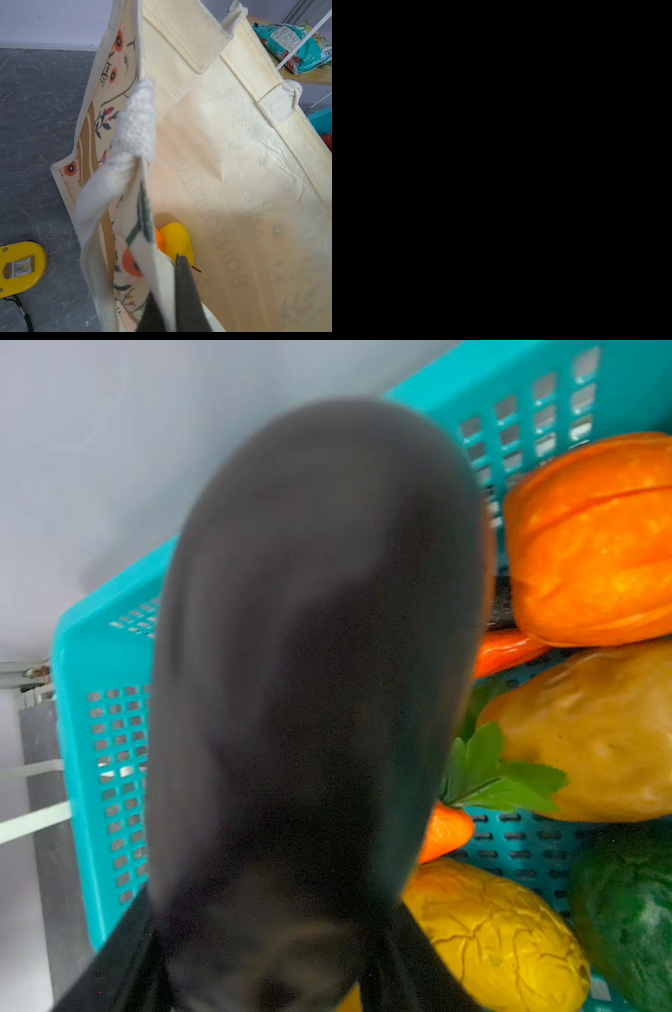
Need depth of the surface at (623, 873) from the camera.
approx. 6.6 inches

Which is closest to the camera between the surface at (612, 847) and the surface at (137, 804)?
the surface at (612, 847)

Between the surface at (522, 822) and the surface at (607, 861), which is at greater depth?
the surface at (522, 822)

